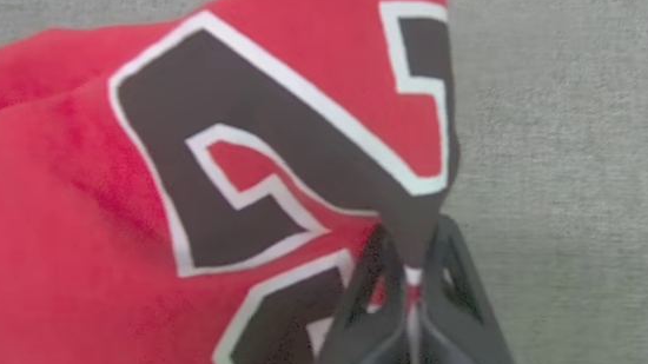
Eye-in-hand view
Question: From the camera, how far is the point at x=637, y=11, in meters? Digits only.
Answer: 0.21

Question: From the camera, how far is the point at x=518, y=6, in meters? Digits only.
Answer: 0.22

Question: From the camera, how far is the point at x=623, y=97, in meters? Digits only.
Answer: 0.20

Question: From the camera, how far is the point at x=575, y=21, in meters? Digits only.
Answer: 0.21

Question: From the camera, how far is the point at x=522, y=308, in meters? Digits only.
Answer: 0.19

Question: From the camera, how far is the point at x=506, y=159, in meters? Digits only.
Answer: 0.20

